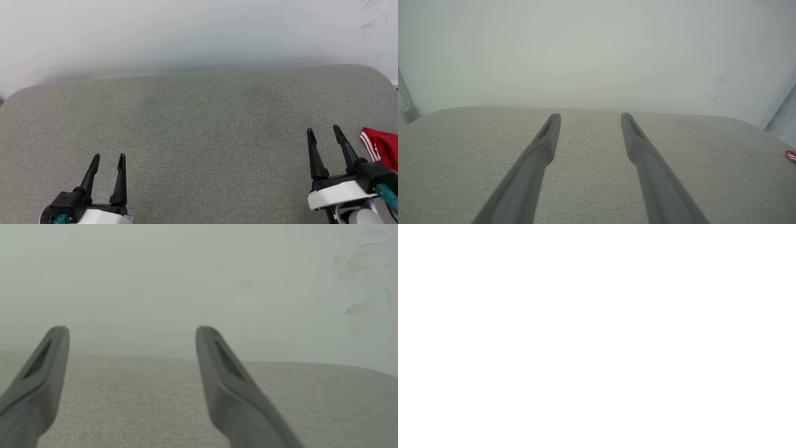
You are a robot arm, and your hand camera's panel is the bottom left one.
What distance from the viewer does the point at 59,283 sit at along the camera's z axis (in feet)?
1.98

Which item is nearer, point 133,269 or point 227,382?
point 227,382

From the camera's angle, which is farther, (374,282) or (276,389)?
(374,282)

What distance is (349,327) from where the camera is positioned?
0.71 m

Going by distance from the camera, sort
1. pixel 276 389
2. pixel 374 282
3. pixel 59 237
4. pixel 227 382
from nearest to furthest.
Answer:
pixel 227 382
pixel 276 389
pixel 59 237
pixel 374 282

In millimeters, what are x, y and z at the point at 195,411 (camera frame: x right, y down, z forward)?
(-5, 82, 365)

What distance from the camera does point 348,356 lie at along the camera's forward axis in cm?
73.1

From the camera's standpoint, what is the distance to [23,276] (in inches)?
23.19

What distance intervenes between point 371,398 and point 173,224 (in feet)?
1.32

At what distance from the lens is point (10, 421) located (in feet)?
0.21

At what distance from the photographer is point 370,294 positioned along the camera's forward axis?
2.240 feet

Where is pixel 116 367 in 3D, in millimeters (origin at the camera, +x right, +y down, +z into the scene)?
(-117, 44, 448)

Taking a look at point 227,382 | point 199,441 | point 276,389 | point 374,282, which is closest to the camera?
point 227,382

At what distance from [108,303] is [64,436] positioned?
0.37 meters

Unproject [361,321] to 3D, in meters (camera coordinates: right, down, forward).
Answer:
(0.310, -0.031, 0.703)

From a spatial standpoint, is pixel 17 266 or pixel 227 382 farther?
pixel 17 266

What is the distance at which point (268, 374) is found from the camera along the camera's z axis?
1.549 feet

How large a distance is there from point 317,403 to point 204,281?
1.020 feet

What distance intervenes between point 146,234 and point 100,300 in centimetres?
15.9

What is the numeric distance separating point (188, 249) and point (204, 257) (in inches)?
1.32

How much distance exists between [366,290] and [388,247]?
0.08 metres

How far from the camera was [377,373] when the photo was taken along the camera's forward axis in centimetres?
54.6

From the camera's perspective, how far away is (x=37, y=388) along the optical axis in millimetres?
74
